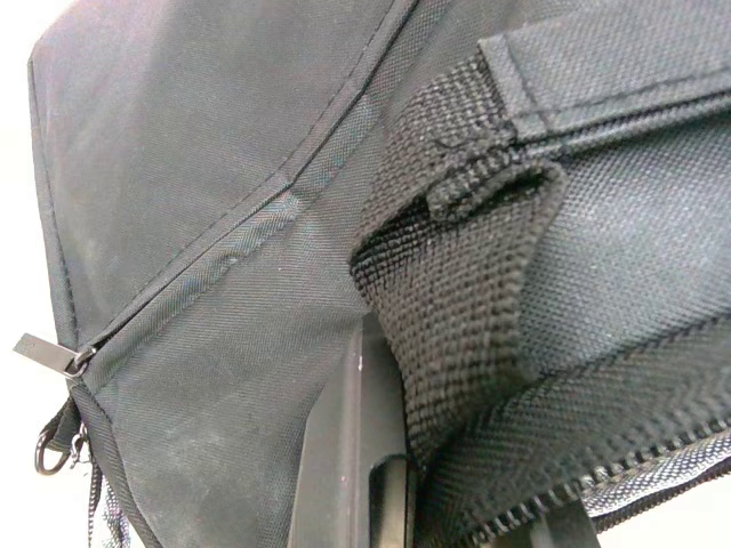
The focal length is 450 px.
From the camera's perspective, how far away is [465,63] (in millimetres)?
62

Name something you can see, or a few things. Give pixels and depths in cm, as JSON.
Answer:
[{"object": "webbing handle", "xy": [457, 285], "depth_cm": 6.3}]

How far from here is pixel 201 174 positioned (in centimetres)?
13.0

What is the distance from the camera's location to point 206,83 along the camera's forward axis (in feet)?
0.442

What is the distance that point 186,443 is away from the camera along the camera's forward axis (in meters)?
0.120

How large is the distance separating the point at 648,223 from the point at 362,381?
0.046 metres

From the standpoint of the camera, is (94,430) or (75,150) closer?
(94,430)

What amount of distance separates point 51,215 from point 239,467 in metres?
0.155

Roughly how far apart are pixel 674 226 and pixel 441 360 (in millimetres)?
38

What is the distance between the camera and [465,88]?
61 mm

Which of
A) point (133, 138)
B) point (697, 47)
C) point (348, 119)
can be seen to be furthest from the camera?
point (133, 138)

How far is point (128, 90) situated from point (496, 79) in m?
0.155

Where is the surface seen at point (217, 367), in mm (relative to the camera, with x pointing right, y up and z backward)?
(-39, -25, -117)

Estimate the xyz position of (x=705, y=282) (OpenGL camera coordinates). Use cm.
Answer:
(4.6, -0.1, -6.1)

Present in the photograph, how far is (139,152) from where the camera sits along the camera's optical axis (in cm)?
15.1

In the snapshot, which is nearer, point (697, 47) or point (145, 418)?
point (697, 47)

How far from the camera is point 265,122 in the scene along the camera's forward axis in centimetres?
11.8

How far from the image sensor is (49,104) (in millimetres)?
217
